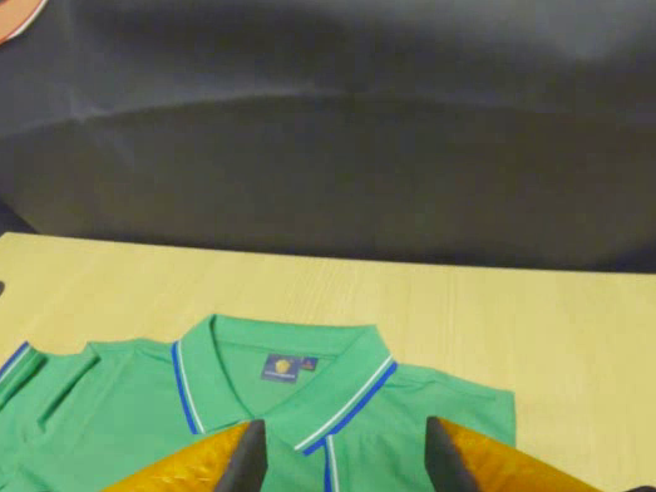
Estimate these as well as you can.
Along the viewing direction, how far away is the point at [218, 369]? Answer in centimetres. 29.8
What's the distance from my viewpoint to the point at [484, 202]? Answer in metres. 0.351
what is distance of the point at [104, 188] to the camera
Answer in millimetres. 434
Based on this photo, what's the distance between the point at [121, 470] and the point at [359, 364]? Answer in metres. 0.208
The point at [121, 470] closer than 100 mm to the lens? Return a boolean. false
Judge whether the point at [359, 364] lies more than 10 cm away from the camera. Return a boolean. true
